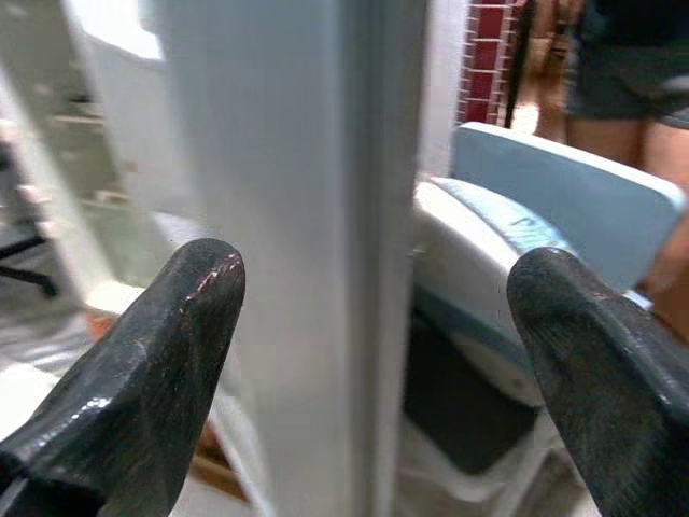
What's the depth of the spot at (509, 229) in this frame (mm)? Just the number.
366
what depth is the spot at (332, 246) at
[mm] Just the number.
269
From the camera's point of view, which is nearer: the spot at (318, 96) or the spot at (79, 187)?
spot at (318, 96)
depth from camera for the spot at (350, 255)
[mm] Just the number.
277
How far is the spot at (320, 173) from me, looking through this camera (mm)? Just the number.
248
Could you estimate how far the spot at (341, 383) is from the camera (mm)? Just the number.
328
How far from the spot at (350, 255) is the spot at (332, 246) (mm)? Just the number.
15
Find the distance between the spot at (79, 187) and the spot at (509, 229). [mm] Just the number.
891
